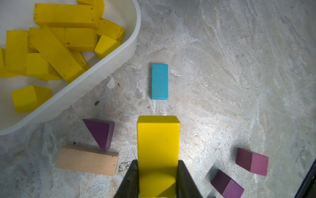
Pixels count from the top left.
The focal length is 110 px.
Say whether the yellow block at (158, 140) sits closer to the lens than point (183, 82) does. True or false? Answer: True.
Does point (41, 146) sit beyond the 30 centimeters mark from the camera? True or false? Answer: False.
